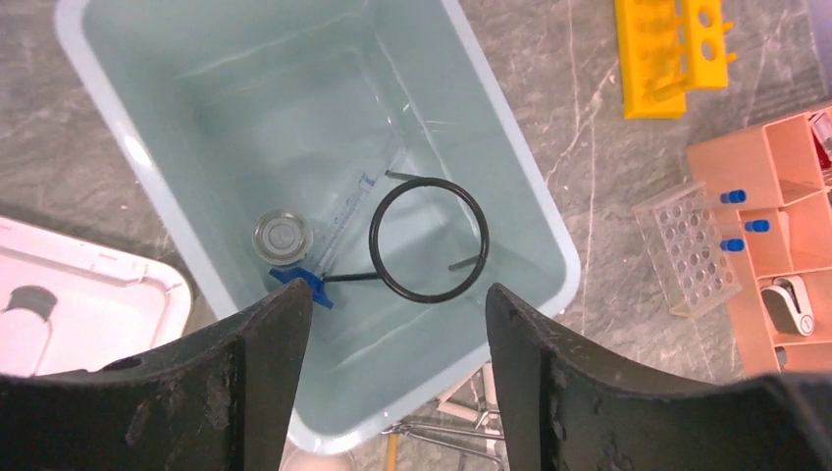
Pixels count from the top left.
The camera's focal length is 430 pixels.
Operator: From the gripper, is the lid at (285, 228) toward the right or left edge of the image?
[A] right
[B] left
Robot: [B]
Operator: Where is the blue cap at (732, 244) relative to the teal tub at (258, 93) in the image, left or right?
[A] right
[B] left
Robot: [A]
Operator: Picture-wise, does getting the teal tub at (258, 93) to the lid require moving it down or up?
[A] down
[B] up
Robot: [A]
